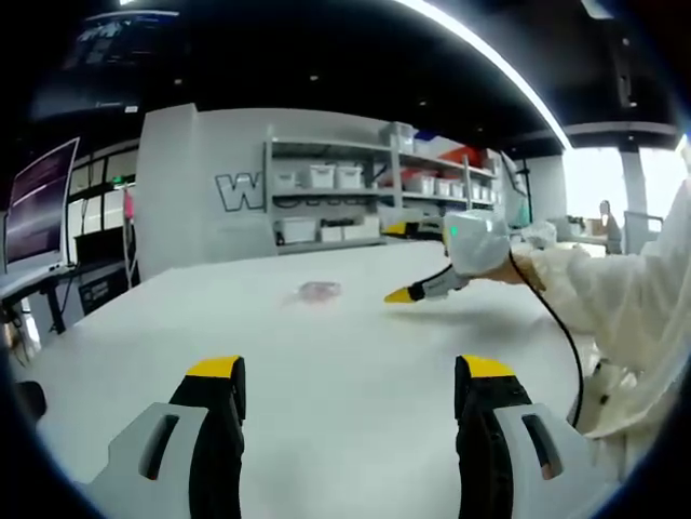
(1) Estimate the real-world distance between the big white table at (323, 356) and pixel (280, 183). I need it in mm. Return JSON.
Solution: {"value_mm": 2349}
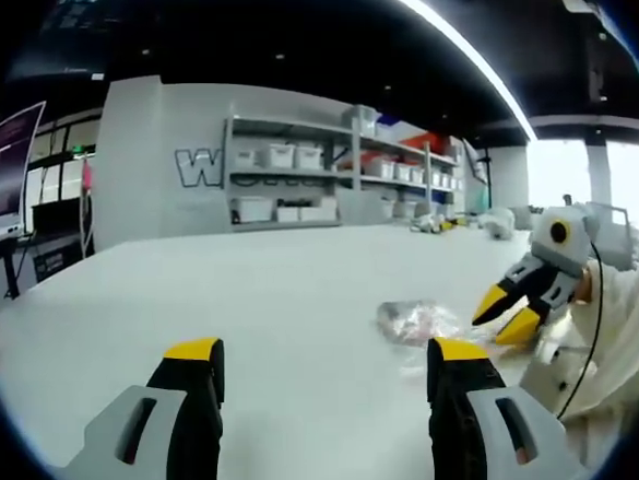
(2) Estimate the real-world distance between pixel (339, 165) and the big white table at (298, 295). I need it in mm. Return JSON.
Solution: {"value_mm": 3219}
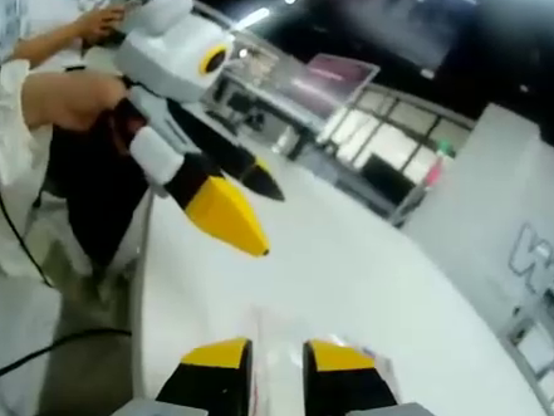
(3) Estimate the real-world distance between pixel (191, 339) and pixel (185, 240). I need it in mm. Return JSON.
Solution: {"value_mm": 85}
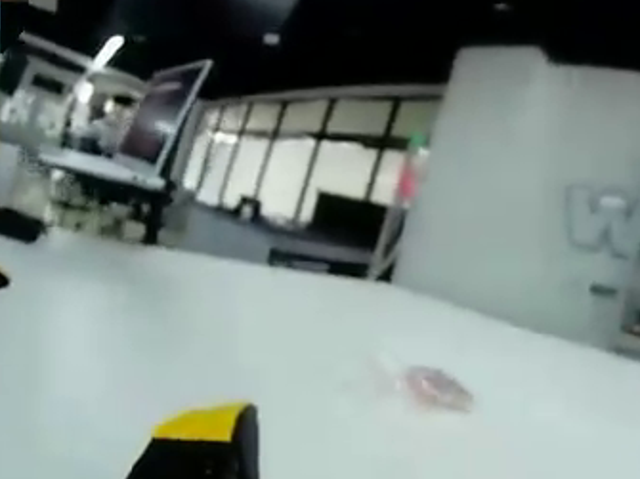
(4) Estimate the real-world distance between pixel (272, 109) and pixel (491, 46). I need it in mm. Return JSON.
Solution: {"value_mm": 3381}
